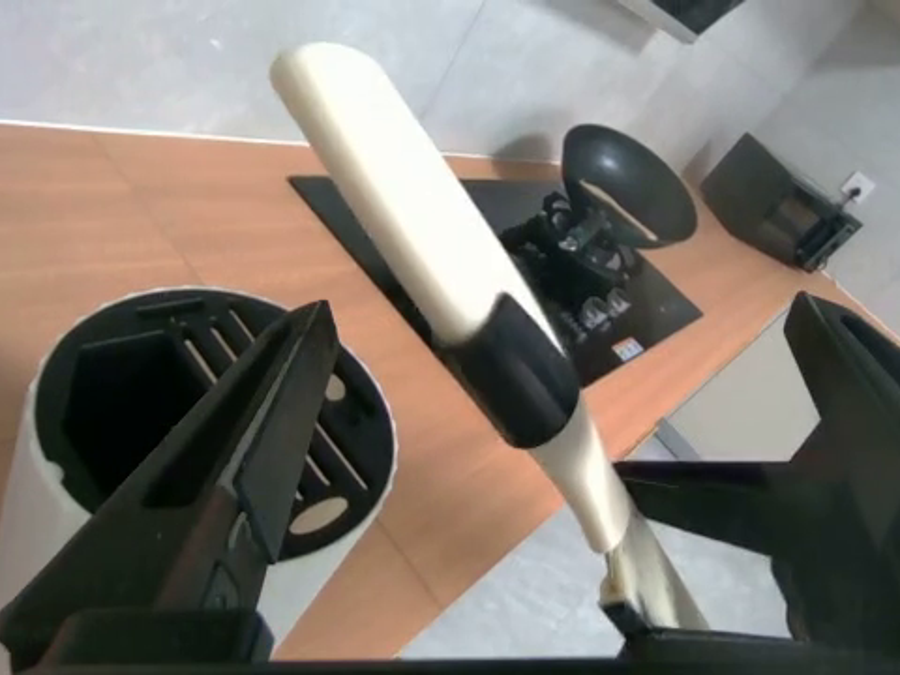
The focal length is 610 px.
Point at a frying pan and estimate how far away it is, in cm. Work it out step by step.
Pixel: (619, 179)
Edge pixels: (564, 143), (686, 236)
Span in pixels = sqrt((686 - 564)^2 + (236 - 143)^2) = 153 px
True span: about 24.6 cm
Distance from the camera = focal length * true span / span in pixels = 610 * 24.6 / 153 = 98.1 cm
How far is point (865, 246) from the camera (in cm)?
171.0
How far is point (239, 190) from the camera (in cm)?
63.2
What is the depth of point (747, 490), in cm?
17.0
